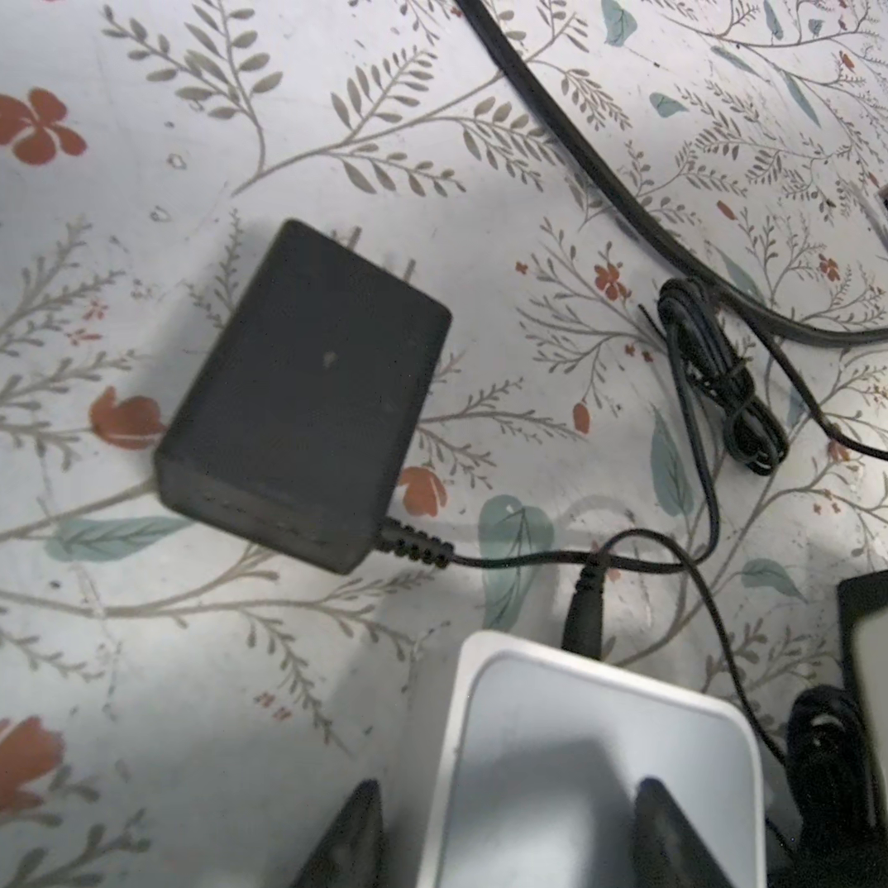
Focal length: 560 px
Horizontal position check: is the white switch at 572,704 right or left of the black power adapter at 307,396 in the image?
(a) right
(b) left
a
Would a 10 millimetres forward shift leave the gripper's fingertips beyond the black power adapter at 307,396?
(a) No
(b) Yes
a
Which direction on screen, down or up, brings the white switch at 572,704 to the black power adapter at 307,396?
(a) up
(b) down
a
